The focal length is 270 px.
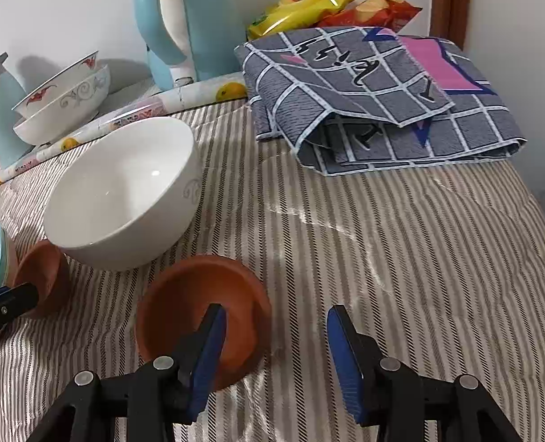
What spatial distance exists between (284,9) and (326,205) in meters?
0.304

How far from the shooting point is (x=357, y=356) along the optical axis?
7.6 centimetres

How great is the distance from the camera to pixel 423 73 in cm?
21.3

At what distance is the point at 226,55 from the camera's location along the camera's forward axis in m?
0.302

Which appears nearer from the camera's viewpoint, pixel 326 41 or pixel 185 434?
pixel 185 434

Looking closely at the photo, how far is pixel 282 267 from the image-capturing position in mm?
167

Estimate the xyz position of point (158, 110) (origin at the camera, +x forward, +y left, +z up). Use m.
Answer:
(0.291, 0.137, 0.135)

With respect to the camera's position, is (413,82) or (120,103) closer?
(413,82)

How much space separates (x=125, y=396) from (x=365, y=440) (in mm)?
116

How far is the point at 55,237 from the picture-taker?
0.132 m

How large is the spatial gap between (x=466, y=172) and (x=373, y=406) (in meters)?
0.224

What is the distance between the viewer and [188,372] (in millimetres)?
69

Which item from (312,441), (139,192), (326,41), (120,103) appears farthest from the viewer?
(120,103)

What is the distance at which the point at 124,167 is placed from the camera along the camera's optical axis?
200mm

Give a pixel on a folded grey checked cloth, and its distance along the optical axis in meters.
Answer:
(379,95), 0.218 meters

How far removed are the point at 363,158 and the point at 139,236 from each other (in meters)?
0.169

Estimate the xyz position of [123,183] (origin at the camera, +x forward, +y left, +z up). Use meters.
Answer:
(0.201, 0.123, 0.033)

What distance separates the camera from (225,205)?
0.203 metres
